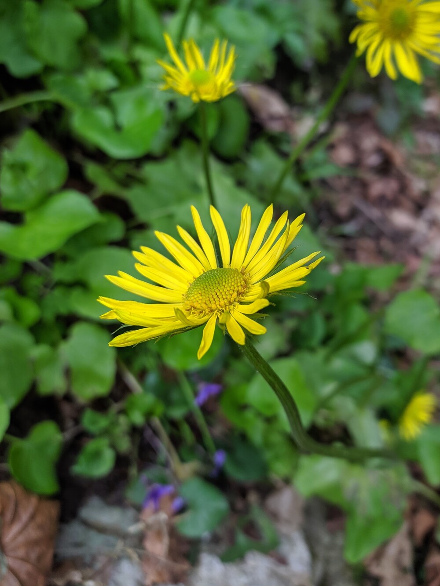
[request] From this vantage point, how far off is the yellow petal near (141, 307)? I need it in meters.
[reply] Its depth is about 0.14 m.
[request] What's your best estimate of how long the yellow petal near (141, 307) is? I need it in meters.
[reply] It measures roughly 0.02 m.
[request] distance from the yellow petal near (141, 307) to the green flower center near (214, 291)? I need it in meters.
[reply] 0.02 m
